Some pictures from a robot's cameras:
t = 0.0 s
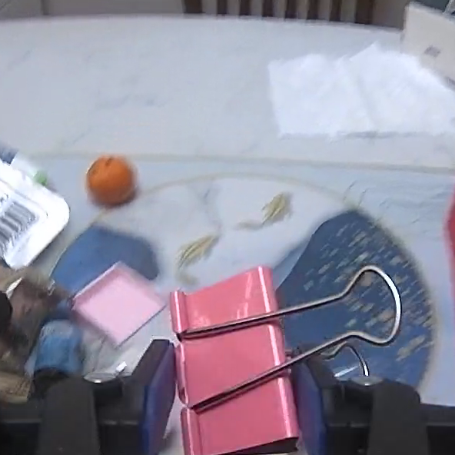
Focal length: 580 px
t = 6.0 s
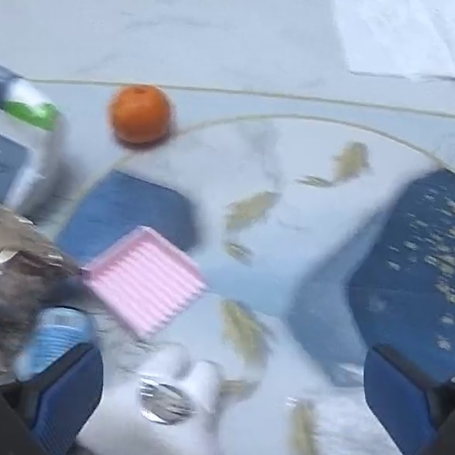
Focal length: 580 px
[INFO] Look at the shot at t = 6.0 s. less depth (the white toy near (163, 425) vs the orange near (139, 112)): white toy
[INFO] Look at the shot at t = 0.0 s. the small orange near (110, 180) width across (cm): 3.8
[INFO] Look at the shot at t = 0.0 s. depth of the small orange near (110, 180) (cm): 40.6
